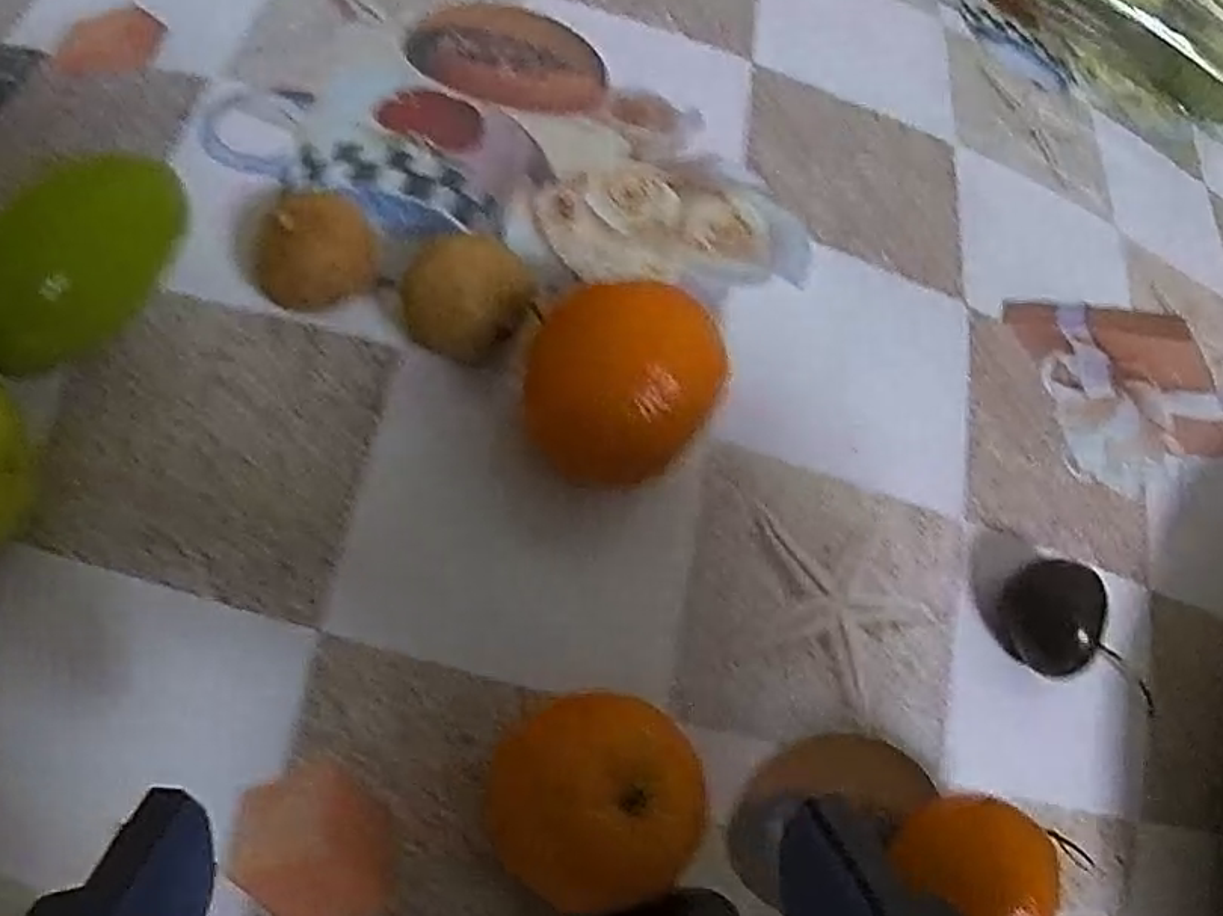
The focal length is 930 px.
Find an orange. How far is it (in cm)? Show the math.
Location: (625, 378)
Edge pixels: (625, 281), (625, 485)
Size in the image = 485 − 281 = 204 px
Actual size ≈ 3.7 cm
Depth = focal length × actual size / size in the image = 930 × 3.7 / 204 = 16.9 cm
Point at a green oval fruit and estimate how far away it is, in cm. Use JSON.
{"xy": [80, 248], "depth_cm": 15.3}
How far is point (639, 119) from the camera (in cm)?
21.5
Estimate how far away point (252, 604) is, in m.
0.168
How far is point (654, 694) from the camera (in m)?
0.174
